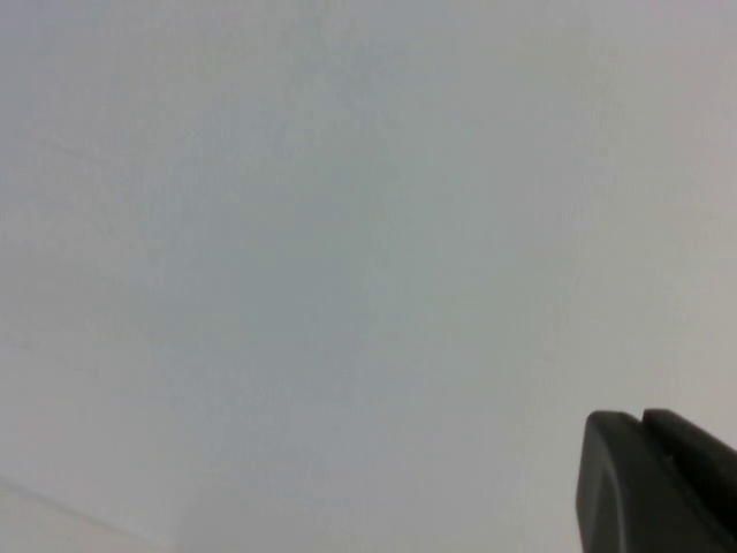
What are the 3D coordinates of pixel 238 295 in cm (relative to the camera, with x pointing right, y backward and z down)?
(-10.5, -58.2, 0.8)

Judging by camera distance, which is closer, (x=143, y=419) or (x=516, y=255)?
(x=516, y=255)

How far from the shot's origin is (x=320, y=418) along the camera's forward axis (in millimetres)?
601

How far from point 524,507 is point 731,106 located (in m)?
0.35

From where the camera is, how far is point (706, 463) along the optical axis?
0.300ft

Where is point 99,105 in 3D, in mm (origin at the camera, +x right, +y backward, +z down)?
(-196, -519, -134)

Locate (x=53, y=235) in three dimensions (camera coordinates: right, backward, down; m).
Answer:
(-0.246, -0.555, -0.040)

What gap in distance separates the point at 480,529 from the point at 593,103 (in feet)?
1.20

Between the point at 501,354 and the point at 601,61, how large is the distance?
23.6 centimetres

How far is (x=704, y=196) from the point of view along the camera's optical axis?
481mm

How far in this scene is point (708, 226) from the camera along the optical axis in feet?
1.60

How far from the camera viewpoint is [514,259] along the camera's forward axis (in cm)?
51.3

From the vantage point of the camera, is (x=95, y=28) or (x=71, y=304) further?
(x=71, y=304)

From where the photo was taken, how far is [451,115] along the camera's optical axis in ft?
1.58

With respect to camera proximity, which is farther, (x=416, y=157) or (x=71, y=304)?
(x=71, y=304)

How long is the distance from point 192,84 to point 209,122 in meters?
0.03

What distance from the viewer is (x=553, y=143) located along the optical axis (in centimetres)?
47.8

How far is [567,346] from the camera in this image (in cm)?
54.9

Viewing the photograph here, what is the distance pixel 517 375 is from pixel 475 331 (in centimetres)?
5.5

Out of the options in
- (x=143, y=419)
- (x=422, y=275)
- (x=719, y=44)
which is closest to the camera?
(x=719, y=44)

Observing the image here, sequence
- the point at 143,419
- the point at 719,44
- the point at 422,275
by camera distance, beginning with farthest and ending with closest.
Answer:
the point at 143,419, the point at 422,275, the point at 719,44

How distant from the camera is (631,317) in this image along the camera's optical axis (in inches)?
20.44

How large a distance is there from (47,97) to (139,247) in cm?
12.8
